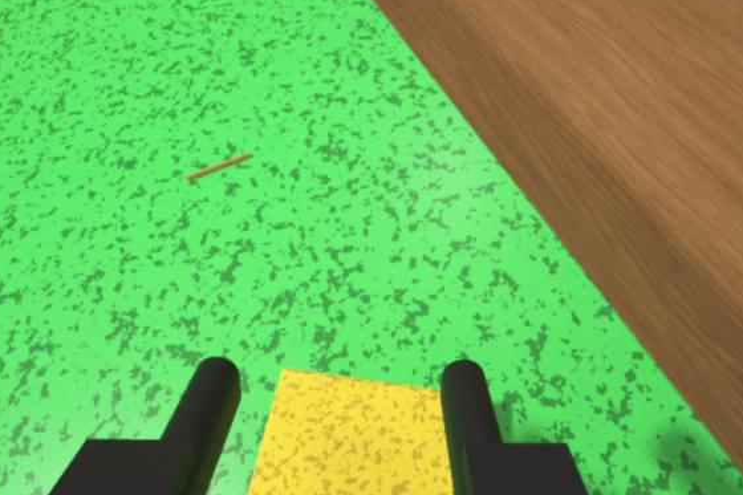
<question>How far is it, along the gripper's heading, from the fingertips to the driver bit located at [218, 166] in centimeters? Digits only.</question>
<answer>23.3</answer>
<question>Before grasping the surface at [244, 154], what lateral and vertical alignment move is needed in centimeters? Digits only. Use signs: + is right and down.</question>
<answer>(-8.2, -0.5)</answer>
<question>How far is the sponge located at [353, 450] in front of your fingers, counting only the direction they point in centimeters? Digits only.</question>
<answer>5.7</answer>
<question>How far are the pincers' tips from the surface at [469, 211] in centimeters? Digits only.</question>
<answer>19.3</answer>
